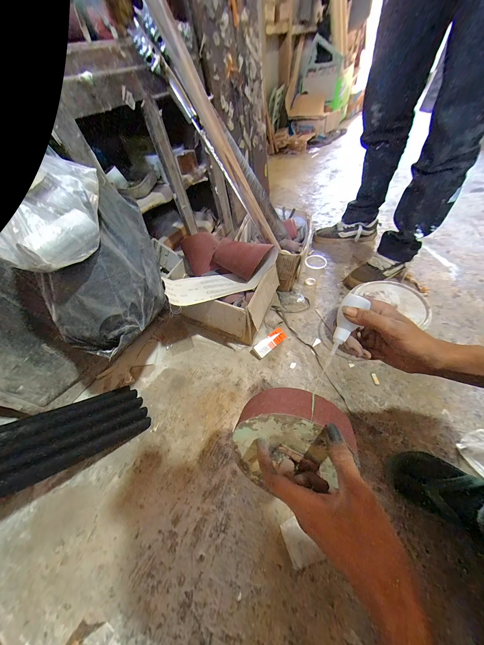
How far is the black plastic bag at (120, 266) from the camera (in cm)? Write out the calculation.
Edges: (142, 216), (63, 341)
Actual size ≈ 26.4 cm
Size in the image = √((142 - 63)² + (341 - 216)²) = 148 px
Focal length ≈ 210 px
Depth = focal length · actual size / size in the image = 210 · 26.4 / 148 = 37.5 cm
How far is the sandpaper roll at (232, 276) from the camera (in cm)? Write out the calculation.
Edges: (163, 281), (278, 252)
Actual size ≈ 34.1 cm
Size in the image = √((278 - 163)² + (281 - 252)²) = 119 px
Depth = focal length · actual size / size in the image = 210 · 34.1 / 119 = 60.2 cm
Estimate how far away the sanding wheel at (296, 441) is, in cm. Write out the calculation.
Edges: (232, 437), (355, 437)
Actual size ≈ 16.3 cm
Size in the image = 355 - 232 = 123 px
Depth = focal length · actual size / size in the image = 210 · 16.3 / 123 = 27.8 cm
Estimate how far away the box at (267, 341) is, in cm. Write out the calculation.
Edges: (254, 355), (283, 330)
Actual size ≈ 11.4 cm
Size in the image = √((283 - 254)² + (355 - 330)²) = 38 px
Depth = focal length · actual size / size in the image = 210 · 11.4 / 38 = 63.0 cm
